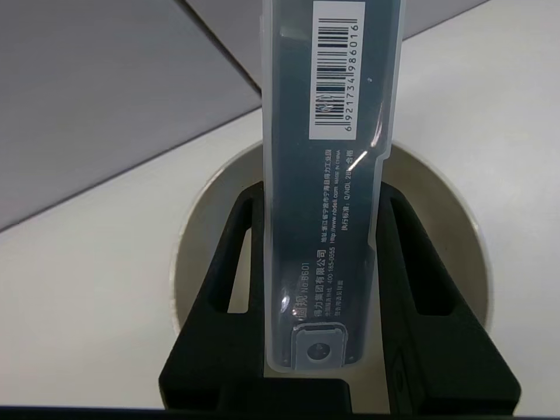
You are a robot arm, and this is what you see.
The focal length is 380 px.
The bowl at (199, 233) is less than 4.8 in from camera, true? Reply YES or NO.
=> NO
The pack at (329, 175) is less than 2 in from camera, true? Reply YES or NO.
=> NO
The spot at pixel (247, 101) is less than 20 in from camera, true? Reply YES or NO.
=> YES
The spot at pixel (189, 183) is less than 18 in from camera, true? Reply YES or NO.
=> YES
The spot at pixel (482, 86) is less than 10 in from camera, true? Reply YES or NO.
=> YES
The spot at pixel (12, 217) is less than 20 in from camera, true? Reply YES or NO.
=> YES
